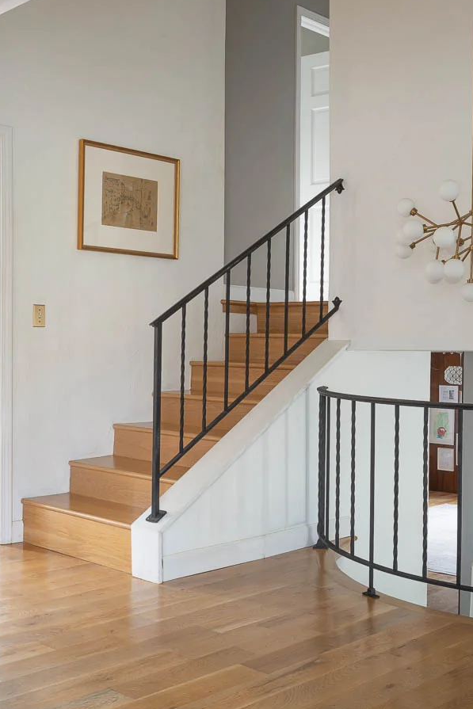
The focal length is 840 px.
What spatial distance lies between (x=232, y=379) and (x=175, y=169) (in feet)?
4.93

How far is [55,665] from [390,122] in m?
3.38

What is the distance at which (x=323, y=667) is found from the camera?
2.82m

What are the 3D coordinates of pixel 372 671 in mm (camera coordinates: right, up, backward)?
(450, -1047, -2773)

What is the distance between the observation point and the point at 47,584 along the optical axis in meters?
3.86

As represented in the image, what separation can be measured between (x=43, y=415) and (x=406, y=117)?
2.67m

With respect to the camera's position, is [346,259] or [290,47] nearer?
[346,259]

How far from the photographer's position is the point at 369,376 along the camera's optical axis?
5.07 metres

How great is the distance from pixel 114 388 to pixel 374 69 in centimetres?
247

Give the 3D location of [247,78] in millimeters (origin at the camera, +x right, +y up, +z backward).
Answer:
(84, 2074, -6329)

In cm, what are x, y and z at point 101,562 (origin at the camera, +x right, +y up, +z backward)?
(-67, -104, -420)

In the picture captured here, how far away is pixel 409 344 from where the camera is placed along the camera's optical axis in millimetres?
4714

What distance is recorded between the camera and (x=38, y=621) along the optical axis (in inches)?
131

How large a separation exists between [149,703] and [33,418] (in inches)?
102

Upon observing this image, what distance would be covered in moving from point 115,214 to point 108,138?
47cm

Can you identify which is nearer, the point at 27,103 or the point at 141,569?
the point at 141,569

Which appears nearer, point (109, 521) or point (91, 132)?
point (109, 521)

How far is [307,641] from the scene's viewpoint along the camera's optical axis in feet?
10.1

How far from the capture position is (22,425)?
4.81m

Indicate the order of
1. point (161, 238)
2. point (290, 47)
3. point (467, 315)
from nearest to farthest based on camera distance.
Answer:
point (467, 315), point (161, 238), point (290, 47)

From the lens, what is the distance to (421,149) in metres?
4.65

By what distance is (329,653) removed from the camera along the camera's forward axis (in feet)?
9.67

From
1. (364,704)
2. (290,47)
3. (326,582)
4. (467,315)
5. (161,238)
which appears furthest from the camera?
(290,47)
